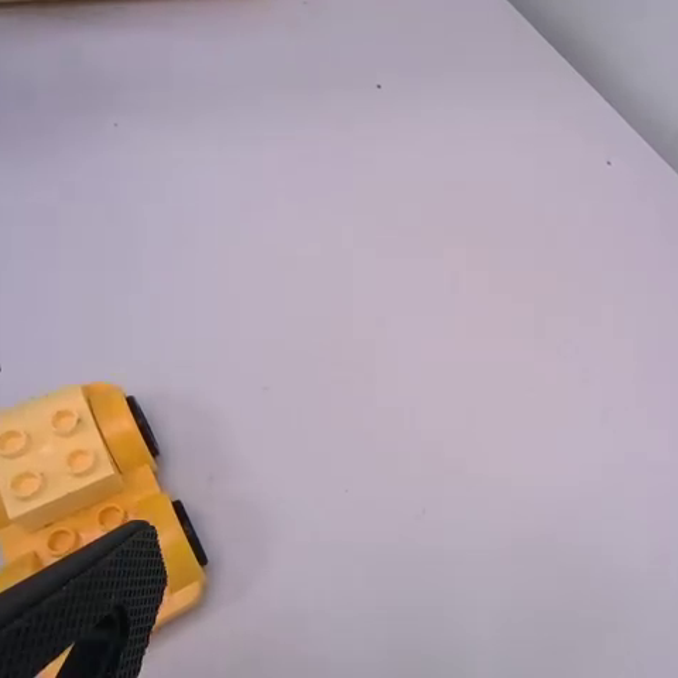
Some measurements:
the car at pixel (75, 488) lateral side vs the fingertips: left
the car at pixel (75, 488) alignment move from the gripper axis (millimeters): left 115, down 48
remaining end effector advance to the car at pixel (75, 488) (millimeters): 71
